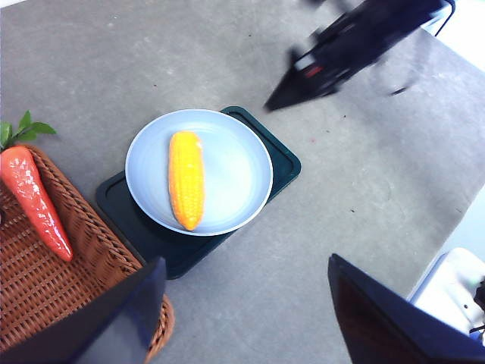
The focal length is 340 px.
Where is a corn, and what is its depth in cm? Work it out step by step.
Position in the image: (186, 164)
Endpoints: (186, 131), (186, 228)
Span in the image = 228 − 131 = 97 px
Real span ≈ 13.6 cm
Depth = focal length × real span ÷ span in the image = 340 × 13.6 ÷ 97 = 47.7 cm
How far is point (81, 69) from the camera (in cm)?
56.2
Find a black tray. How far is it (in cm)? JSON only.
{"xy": [152, 240], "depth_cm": 43.9}
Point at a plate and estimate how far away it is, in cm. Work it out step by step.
Position in the image: (238, 168)
Endpoints: (125, 172), (272, 172)
Span in the image = 272 − 125 = 147 px
Real span ≈ 20.1 cm
Depth = focal length × real span ÷ span in the image = 340 × 20.1 ÷ 147 = 46.5 cm
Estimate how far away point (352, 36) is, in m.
0.387
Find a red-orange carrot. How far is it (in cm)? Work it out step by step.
Position in the image: (19, 172)
Endpoints: (8, 148), (53, 251)
Span in the image = √((53 − 8)² + (251 − 148)²) = 112 px
Real span ≈ 12.3 cm
Depth = focal length × real span ÷ span in the image = 340 × 12.3 ÷ 112 = 37.3 cm
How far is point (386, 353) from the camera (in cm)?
8.2
